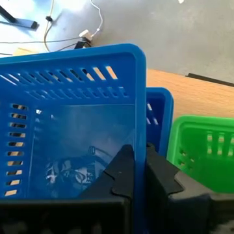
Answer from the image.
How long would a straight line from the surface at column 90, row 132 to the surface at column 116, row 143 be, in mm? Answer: The distance is about 25 mm.
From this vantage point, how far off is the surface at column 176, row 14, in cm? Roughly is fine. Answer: Roughly 149 cm.
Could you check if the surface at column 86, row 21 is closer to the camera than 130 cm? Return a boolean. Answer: False
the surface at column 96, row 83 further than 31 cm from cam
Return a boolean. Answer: False
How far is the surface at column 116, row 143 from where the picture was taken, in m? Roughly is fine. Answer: It's 0.16 m away.
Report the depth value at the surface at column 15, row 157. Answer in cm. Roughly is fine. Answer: Around 18 cm.
